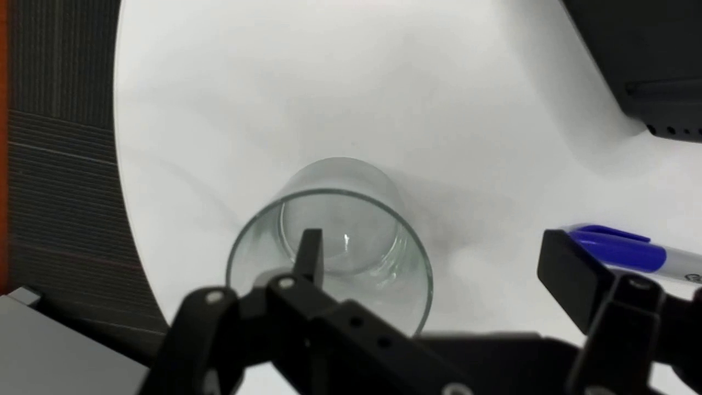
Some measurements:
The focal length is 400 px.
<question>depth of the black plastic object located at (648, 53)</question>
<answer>18.3cm, roughly.</answer>
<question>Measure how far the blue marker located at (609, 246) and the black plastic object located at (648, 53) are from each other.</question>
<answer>Roughly 10.6cm.</answer>
